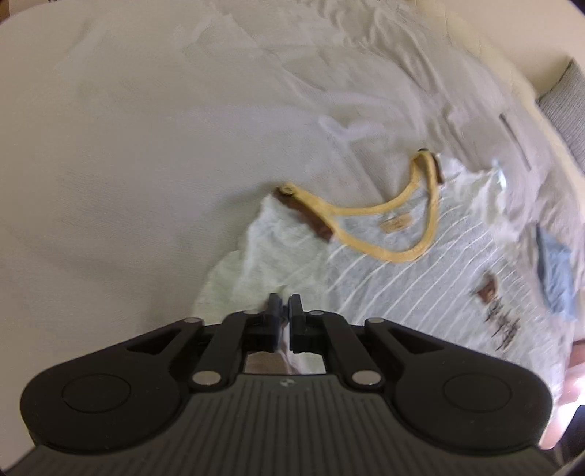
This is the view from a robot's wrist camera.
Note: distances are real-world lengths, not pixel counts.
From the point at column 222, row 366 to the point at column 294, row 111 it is 12.1 inches.
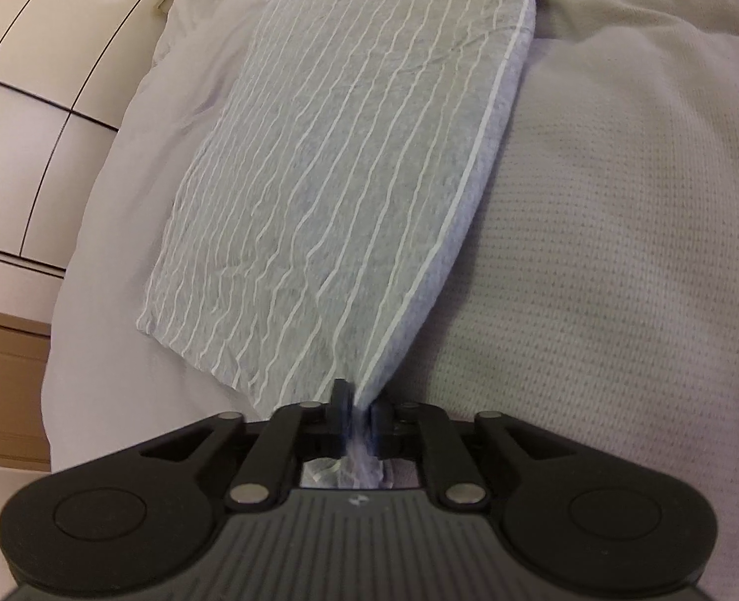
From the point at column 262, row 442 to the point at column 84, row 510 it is 1.8 inches.
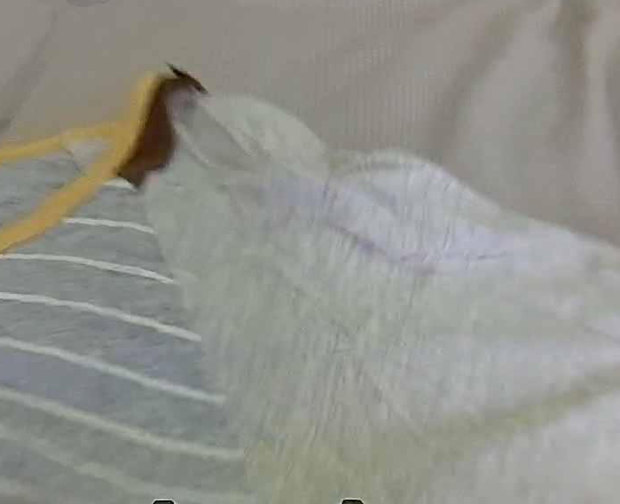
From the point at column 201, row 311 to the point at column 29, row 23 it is 12.1 inches.
